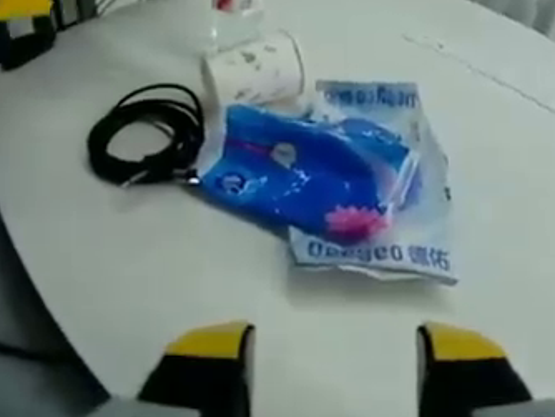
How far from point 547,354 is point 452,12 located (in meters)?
0.797

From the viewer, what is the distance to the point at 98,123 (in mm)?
283

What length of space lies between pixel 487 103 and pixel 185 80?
0.367m

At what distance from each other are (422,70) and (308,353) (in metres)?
0.391

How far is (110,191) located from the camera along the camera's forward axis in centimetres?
24.6

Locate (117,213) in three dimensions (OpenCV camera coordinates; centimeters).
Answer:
(-11.6, 0.6, 23.3)

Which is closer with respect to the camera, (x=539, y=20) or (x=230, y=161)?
(x=230, y=161)

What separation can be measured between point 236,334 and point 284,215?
0.427ft

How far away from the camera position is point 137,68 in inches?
14.53

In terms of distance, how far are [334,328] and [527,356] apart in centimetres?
12.9

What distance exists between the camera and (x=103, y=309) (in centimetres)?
18.6

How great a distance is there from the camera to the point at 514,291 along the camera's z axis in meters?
0.200

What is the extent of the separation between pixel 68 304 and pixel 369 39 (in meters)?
0.501

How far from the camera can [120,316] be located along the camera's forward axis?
0.607ft

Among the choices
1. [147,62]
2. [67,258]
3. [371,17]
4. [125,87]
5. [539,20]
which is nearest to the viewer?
[67,258]

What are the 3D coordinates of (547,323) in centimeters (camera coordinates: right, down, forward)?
(18.3, 8.7, 18.1)

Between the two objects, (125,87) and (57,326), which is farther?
(125,87)

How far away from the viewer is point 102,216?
0.231 m

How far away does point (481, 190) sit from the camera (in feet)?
0.872

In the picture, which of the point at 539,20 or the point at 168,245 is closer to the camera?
the point at 168,245

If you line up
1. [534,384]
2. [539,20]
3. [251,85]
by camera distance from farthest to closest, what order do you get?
[539,20], [251,85], [534,384]

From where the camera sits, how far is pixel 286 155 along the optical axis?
248 mm

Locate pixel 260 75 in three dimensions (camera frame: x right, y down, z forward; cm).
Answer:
(-1.7, -11.3, 28.4)
